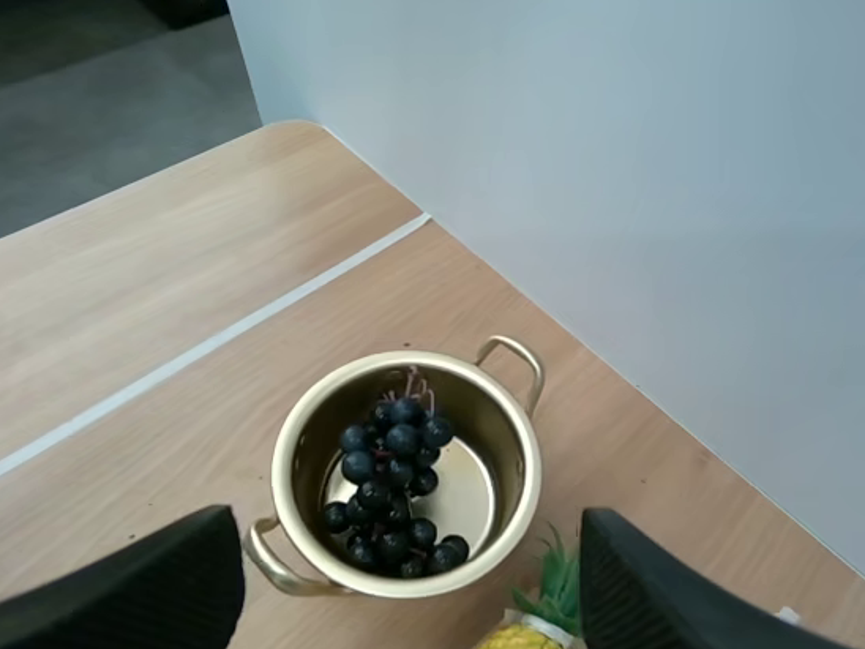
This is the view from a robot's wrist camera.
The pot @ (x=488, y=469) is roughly 16 cm across.
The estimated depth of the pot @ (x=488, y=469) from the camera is 45 cm.
